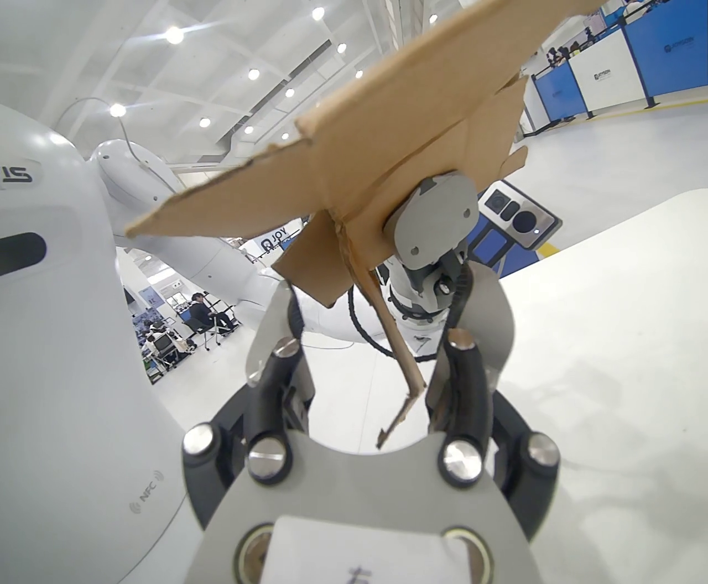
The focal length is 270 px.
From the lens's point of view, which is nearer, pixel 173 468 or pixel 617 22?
pixel 173 468

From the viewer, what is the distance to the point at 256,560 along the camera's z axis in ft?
0.151

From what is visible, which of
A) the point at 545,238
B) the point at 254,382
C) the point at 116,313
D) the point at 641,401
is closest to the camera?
the point at 254,382

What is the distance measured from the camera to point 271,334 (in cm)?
9.7

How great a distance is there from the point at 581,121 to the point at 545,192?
327.0cm

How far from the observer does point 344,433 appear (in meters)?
1.334

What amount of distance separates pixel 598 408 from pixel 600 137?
4.621 metres

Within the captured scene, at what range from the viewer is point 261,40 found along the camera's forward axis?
398.4 centimetres

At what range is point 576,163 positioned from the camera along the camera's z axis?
3.036 m

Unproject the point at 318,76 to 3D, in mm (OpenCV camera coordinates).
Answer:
(-985, -4324, 5432)

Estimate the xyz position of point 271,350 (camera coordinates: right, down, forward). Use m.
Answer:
(-0.032, 0.024, 0.091)

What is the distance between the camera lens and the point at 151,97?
362.2 centimetres

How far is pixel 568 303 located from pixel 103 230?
664 millimetres

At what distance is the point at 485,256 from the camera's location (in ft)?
0.844

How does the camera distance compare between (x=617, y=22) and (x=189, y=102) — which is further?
(x=189, y=102)

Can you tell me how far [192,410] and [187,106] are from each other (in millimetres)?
4637

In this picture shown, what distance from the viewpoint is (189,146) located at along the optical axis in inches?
186.90

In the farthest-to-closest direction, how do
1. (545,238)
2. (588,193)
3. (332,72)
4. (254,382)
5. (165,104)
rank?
(332,72)
(165,104)
(588,193)
(545,238)
(254,382)

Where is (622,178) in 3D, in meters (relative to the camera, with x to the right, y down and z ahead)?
(2.190, -0.871, 2.178)

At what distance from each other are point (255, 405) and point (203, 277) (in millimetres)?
407

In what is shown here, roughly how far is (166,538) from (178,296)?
6162mm

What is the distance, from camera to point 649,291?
39.5cm
